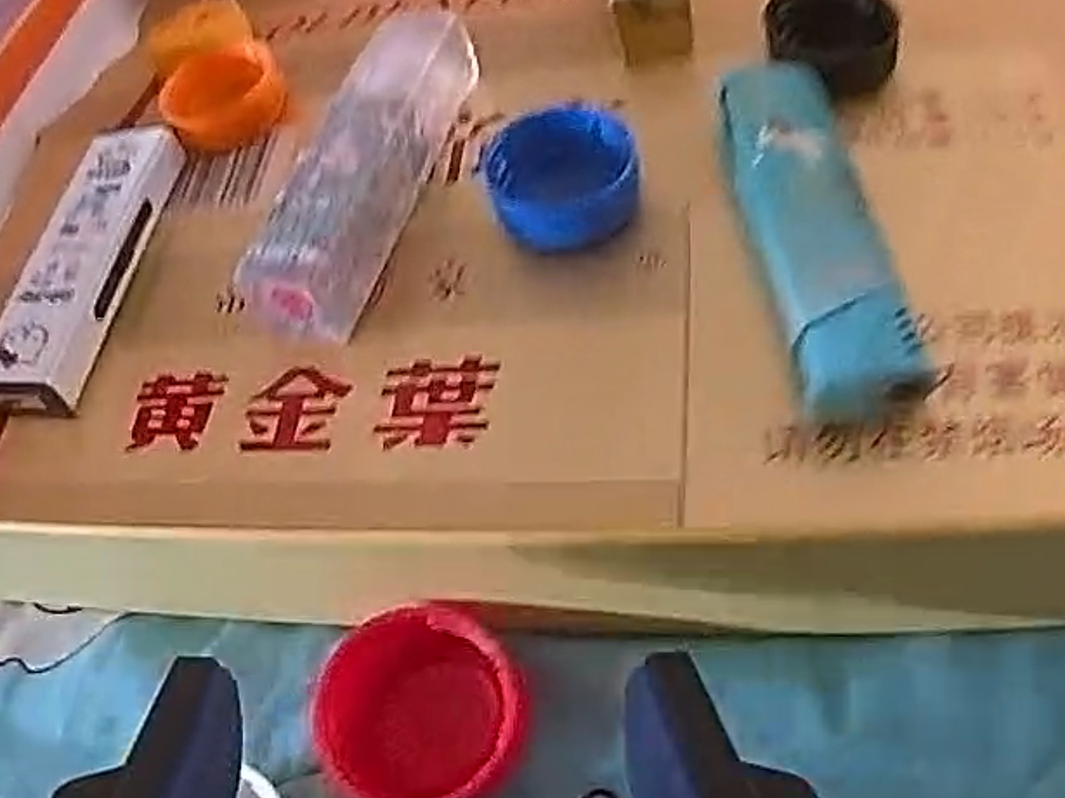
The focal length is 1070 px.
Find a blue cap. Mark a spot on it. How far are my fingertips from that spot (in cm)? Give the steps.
Where the fingertips would meet: at (450, 701), depth ≈ 12.9 cm
Blue cap: at (566, 181), depth ≈ 21.0 cm
Ahead = object depth − fingertip depth = 21.0 − 12.9 = 8.1 cm
Right of the fingertips ≈ 2.4 cm
Down from the fingertips ≈ -8.2 cm
Straight-line distance = √(ahead² + right² + down²) = √(8.1² + 2.4² + (-8.2)²) = 11.8 cm
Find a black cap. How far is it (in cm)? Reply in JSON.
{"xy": [829, 39], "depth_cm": 20.7}
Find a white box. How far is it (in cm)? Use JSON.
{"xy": [80, 273], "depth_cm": 22.6}
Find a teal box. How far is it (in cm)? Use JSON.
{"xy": [817, 229], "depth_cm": 17.6}
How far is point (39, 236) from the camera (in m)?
0.260
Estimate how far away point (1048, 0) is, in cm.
21.4
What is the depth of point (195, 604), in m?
0.174
